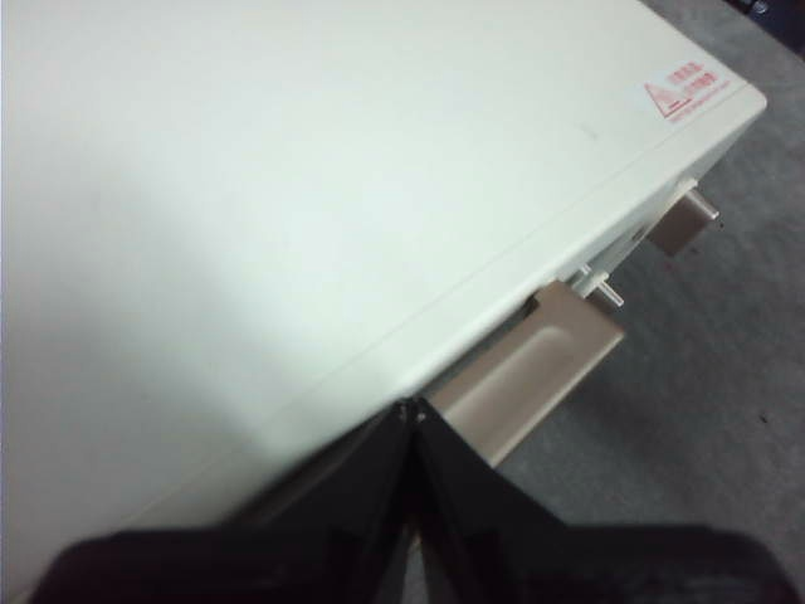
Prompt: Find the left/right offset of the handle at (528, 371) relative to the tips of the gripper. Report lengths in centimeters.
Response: 3.1 cm to the right

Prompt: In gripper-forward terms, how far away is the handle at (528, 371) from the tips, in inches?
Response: Around 1.4 in

